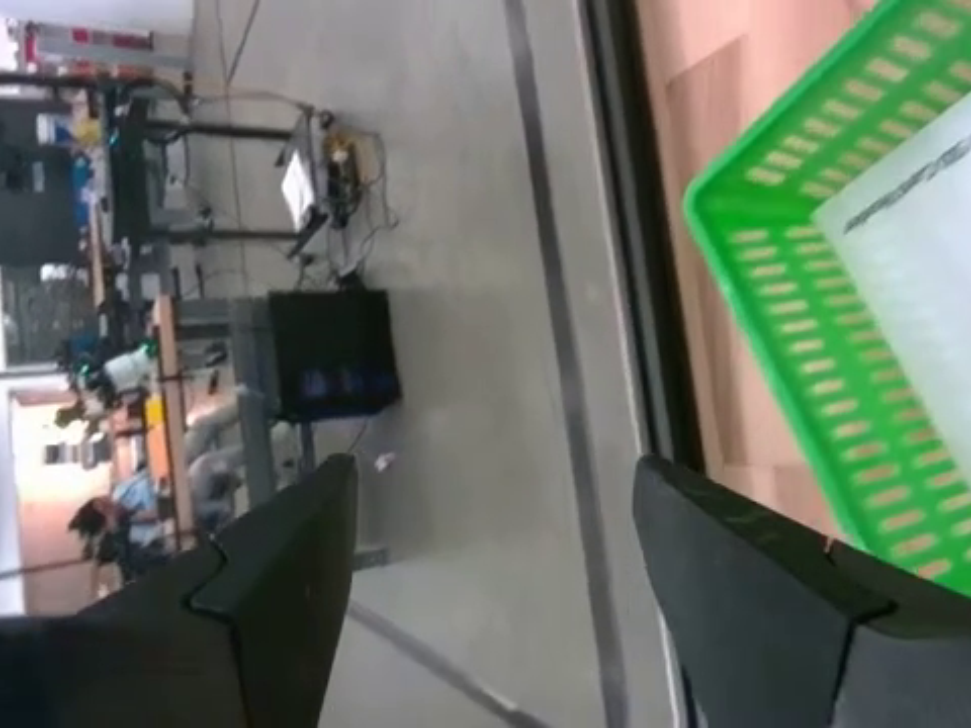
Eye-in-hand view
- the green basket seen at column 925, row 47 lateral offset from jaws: right: 0.118 metres
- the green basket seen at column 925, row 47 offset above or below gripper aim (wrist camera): up: 0.077 metres
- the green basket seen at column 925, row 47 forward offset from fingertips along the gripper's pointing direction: 0.094 metres
